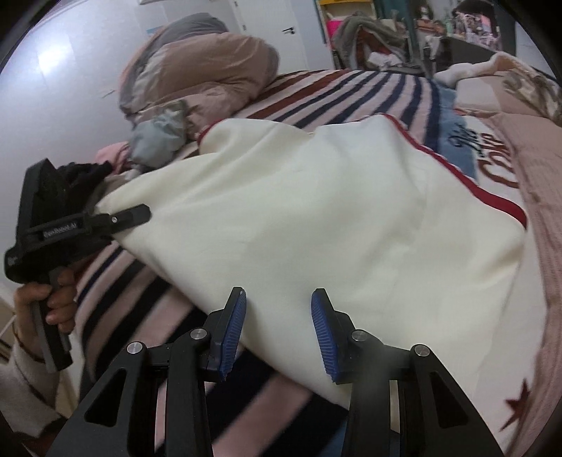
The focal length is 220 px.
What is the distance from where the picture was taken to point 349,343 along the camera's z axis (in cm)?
7.1

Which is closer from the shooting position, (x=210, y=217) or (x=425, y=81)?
(x=210, y=217)

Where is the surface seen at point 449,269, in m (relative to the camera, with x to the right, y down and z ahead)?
(0.131, 0.023, 0.123)

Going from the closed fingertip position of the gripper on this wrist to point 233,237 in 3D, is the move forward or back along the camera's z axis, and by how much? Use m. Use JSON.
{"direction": "forward", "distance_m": 0.021}

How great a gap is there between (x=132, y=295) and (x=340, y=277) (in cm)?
22.9

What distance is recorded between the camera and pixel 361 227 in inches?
5.62

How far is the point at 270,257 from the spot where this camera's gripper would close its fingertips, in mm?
27

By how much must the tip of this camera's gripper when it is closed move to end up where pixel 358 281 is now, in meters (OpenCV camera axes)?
(0.051, -0.009, 0.001)

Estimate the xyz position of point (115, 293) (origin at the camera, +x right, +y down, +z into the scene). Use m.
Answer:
(-0.210, 0.071, 0.218)

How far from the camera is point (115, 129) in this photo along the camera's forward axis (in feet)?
4.912

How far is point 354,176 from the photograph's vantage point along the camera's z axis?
0.161 metres

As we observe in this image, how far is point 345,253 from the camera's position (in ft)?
0.449

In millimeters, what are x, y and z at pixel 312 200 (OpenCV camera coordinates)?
(26, -28, 154)

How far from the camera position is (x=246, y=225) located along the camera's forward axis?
15.4 centimetres

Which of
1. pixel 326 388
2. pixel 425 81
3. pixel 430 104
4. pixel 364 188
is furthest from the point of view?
pixel 425 81

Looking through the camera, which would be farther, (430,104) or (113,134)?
(113,134)

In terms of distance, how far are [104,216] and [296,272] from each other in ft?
0.572

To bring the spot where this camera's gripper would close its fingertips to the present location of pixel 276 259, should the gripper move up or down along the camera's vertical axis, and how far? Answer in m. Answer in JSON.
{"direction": "up", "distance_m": 0.024}

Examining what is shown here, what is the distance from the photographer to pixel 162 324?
0.177 meters

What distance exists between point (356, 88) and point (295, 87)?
9.32 inches

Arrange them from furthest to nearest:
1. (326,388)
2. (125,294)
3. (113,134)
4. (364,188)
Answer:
(113,134), (125,294), (364,188), (326,388)

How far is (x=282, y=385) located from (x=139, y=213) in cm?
19.4

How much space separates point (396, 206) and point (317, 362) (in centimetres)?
12.5

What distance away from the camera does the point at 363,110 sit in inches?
16.24

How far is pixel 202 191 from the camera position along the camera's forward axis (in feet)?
0.620

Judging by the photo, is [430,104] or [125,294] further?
[430,104]

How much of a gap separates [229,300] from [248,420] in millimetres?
98
